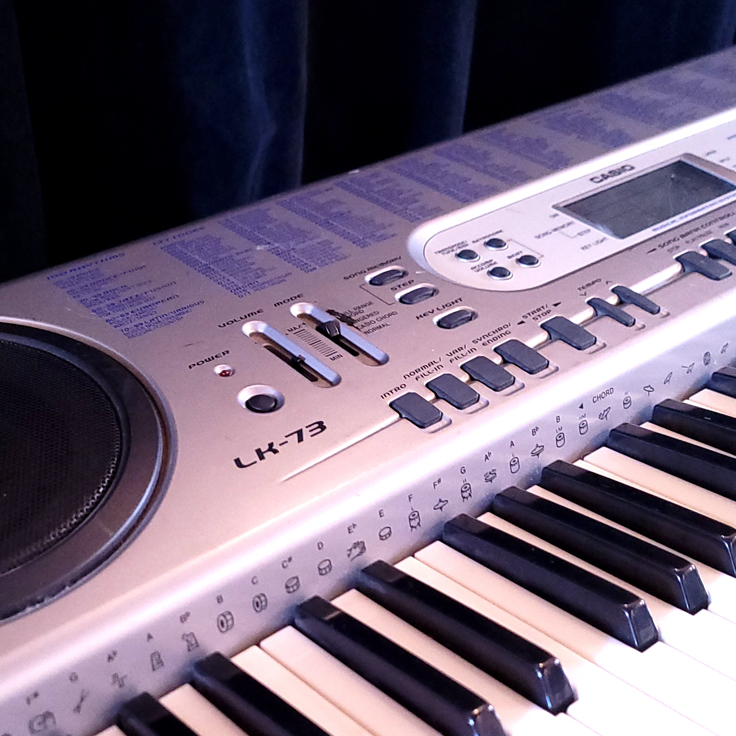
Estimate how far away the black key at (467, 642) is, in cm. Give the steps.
Edges: (365, 567), (574, 699)
Physical size ≈ 7.9 cm
Apparent size = √((574 - 365)² + (699 - 567)²) = 247 px
Focal length ≈ 1100 px
Depth = focal length · physical size / apparent size = 1100 · 7.9 / 247 = 35.2 cm
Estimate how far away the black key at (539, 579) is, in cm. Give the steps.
Edges: (450, 520), (659, 635)
Physical size ≈ 8.1 cm
Apparent size = √((659 - 450)² + (635 - 520)²) = 239 px
Depth = focal length · physical size / apparent size = 1100 · 8.1 / 239 = 37.3 cm
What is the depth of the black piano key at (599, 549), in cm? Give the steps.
Edges: (499, 493), (708, 598)
Physical size ≈ 8.2 cm
Apparent size = √((708 - 499)² + (598 - 493)²) = 234 px
Depth = focal length · physical size / apparent size = 1100 · 8.2 / 234 = 38.5 cm
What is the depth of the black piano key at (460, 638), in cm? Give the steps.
Edges: (364, 568), (574, 700)
Physical size ≈ 8.0 cm
Apparent size = √((574 - 364)² + (700 - 568)²) = 248 px
Depth = focal length · physical size / apparent size = 1100 · 8.0 / 248 = 35.5 cm
